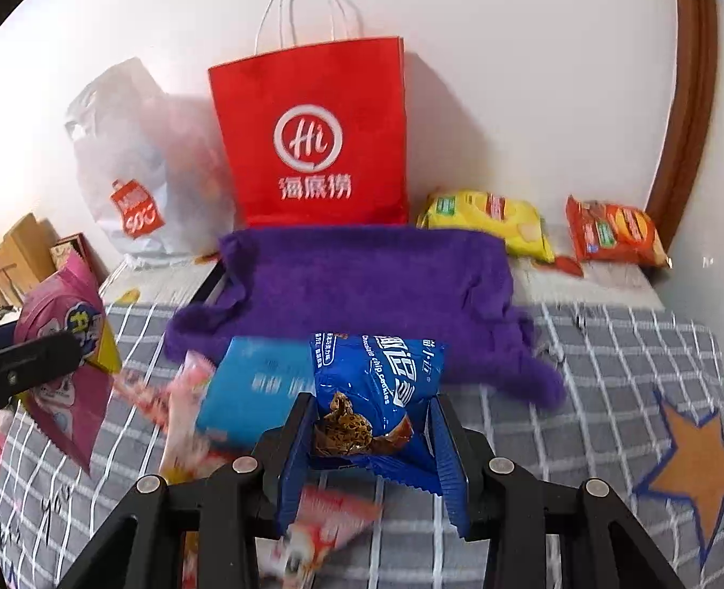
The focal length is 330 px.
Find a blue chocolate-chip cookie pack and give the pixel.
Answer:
(375, 382)

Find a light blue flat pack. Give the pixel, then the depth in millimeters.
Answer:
(255, 388), 216 millimeters

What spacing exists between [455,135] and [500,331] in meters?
0.31

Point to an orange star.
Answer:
(694, 468)

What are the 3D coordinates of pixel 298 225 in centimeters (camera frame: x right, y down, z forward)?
(-8.5, -9.3, 43.5)

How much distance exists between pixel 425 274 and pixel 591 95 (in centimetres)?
38.3

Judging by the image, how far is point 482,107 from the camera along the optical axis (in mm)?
393

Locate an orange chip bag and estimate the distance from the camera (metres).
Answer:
(616, 232), 0.393 metres

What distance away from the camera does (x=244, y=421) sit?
19.9cm

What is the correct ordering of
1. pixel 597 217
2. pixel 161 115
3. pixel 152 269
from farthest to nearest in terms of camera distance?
pixel 152 269
pixel 597 217
pixel 161 115

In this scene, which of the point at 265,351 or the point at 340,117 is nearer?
the point at 265,351

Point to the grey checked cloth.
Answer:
(607, 382)

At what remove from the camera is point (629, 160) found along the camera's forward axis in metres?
0.38

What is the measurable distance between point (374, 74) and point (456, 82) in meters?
0.15

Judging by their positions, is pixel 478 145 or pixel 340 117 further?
pixel 478 145

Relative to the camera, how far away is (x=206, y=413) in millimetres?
205

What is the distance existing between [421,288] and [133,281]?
0.45m

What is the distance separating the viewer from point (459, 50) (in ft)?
1.12

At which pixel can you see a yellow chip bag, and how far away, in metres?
(490,216), 0.419 metres

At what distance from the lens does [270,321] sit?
0.34 meters

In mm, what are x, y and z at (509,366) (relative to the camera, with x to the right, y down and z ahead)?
(119, 57, 245)

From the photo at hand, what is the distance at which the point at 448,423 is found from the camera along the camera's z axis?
0.09 meters

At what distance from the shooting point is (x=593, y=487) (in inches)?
2.23
